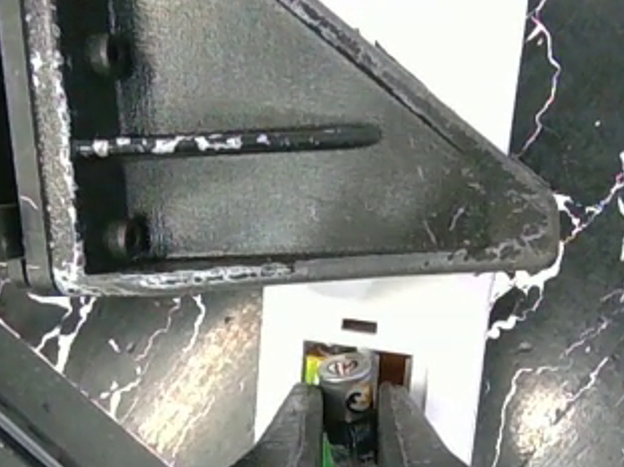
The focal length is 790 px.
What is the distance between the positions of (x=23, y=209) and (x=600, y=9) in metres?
0.29

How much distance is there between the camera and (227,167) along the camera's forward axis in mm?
137

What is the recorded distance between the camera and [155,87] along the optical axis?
0.14m

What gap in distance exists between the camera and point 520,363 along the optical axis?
0.33 meters

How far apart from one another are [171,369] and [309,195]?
0.803 ft

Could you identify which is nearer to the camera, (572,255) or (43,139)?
(43,139)

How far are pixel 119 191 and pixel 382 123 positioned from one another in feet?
0.15

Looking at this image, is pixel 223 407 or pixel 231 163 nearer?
pixel 231 163

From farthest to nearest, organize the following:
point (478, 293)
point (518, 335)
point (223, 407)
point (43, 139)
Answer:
1. point (223, 407)
2. point (518, 335)
3. point (478, 293)
4. point (43, 139)

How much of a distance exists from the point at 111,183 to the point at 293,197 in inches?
1.21

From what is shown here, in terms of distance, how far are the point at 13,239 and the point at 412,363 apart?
0.239 ft

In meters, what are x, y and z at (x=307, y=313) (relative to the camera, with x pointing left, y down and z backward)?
(0.001, 0.016, -0.151)

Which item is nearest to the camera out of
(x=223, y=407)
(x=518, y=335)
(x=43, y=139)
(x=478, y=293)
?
(x=43, y=139)

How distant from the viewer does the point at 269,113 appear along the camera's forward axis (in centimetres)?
13.5

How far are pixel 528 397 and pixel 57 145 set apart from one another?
0.829ft

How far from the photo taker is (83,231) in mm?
127

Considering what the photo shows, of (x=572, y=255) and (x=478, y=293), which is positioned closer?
(x=478, y=293)

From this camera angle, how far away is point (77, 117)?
0.13 meters

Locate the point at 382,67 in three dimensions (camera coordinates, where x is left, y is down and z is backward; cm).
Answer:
(-1.2, -2.7, -12.9)

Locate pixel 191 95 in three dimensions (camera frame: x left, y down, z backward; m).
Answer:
(0.020, -0.023, -0.137)

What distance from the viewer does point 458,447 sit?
0.492 feet

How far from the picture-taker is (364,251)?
0.13 meters

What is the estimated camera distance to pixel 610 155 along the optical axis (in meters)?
0.33
